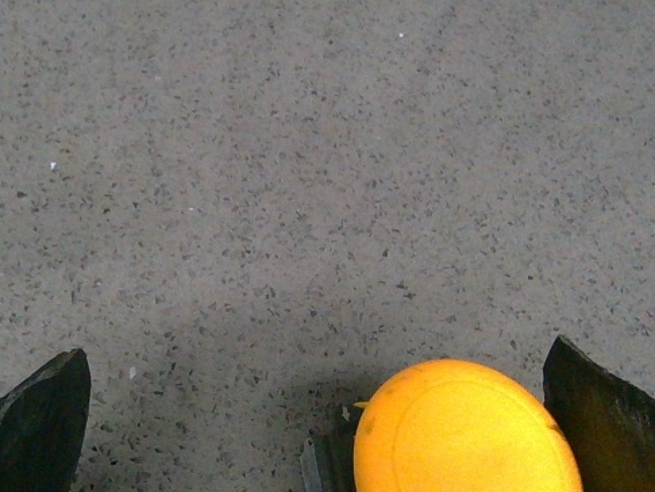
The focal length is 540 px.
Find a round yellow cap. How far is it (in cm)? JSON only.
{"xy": [467, 464], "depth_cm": 8.3}
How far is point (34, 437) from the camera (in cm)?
7.9
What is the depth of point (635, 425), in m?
0.076
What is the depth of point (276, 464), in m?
0.151
